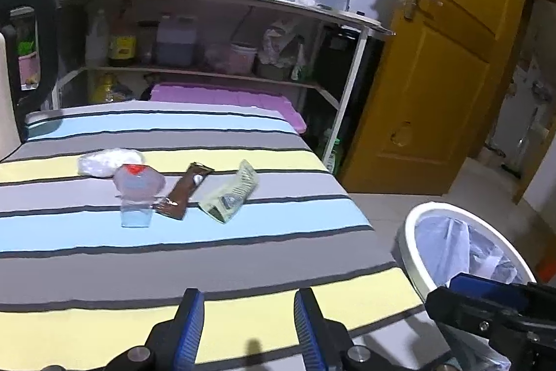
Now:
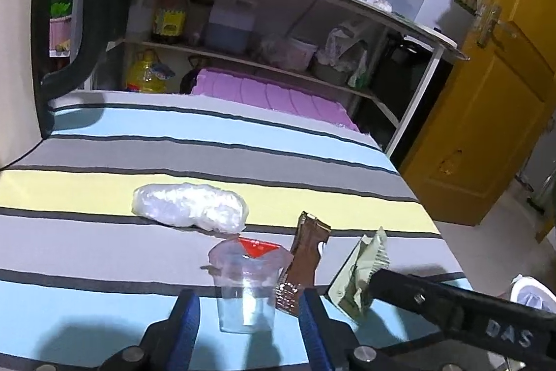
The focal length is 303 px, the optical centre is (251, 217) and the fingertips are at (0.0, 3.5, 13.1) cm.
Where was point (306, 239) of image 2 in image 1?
[189, 177]
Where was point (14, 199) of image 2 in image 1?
[5, 177]
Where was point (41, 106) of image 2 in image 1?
[18, 120]
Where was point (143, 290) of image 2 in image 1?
[79, 209]
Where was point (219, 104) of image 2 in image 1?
[148, 104]
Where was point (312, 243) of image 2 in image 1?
[193, 179]
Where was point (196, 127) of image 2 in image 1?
[127, 122]
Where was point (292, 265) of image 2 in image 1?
[173, 191]
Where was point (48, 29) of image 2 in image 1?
[18, 66]
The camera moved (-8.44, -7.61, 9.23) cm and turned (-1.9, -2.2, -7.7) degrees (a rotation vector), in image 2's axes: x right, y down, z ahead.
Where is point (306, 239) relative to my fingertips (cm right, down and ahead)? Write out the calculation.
Same point in image 1: (189, 177)
Lens distortion: small
Without the rotation = (189, 177) rotated by (1.9, 2.2, 7.7) degrees = (207, 160)
Disparity in x = 207 − 306 = -99 px
Pixels from centre = 207 − 251 = -44 px
Depth = (focal length × move right − pixels from centre × move ahead) / disparity = (303 × (-8.44) − (-44) × 9.23) / (-99) = (-2557.32 − (-406.12)) / (-99) = -2151.2 / (-99) = 21.7 cm
Right of the camera = (x − centre x) × depth / focal length = (306 − 251) × 21.7 / 303 = 3.9 cm
Down from the camera = (y − centre y) × depth / focal length = (239 − 217) × 21.7 / 303 = 1.6 cm
From the fingertips = (right, down, depth) − fingertips = (3.9, 1.6, 21.7) − (0.0, 3.5, 13.1) = (3.9, -1.9, 8.6) cm
If I closed now, would that point be between the fingertips? no
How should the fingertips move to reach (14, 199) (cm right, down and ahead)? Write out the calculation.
Same point in image 1: (5, 177)
Lens distortion: too large to triangulate
Depth by eye ≈ 17.3 cm
Right of the camera ≈ -17.6 cm
Down from the camera ≈ -1.4 cm
From the fingertips = (right, down, depth) − fingertips = (-17.6, -1.4, 17.3) − (0.0, 3.5, 13.1) = (-17.6, -4.9, 4.2) cm
If I closed now, would that point be between the fingertips? no
